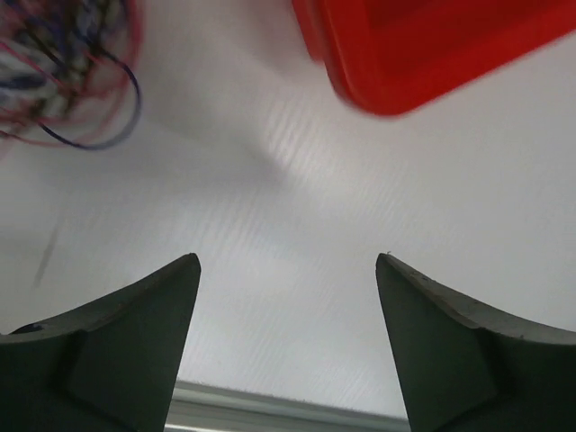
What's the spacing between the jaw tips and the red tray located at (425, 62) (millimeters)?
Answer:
Approximately 100 mm.
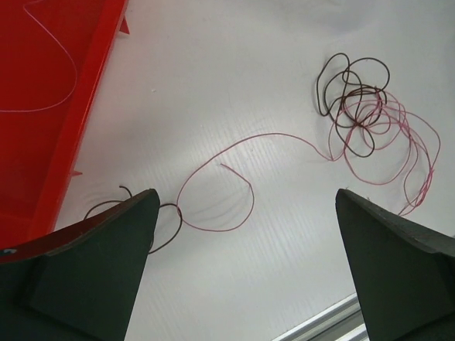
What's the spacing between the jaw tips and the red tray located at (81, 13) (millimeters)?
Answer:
Approximately 264 mm.
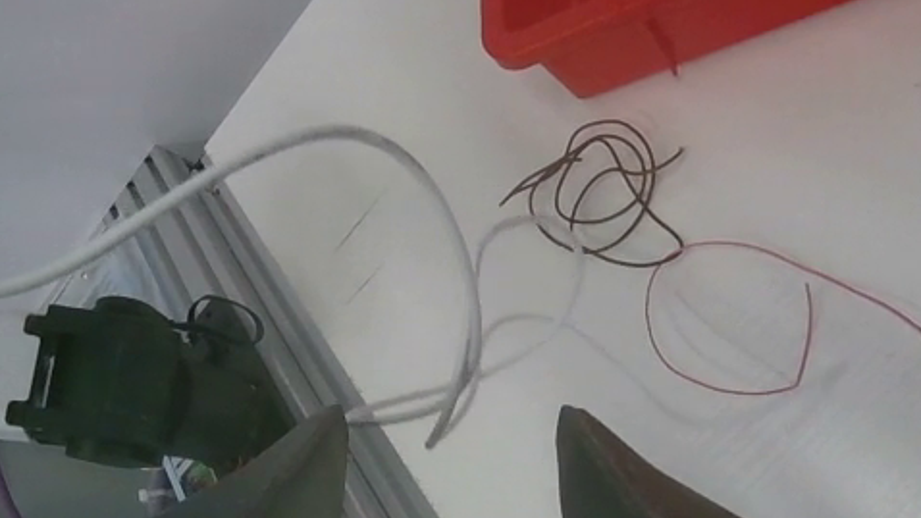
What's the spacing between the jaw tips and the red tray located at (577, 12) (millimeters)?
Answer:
Approximately 259 mm.
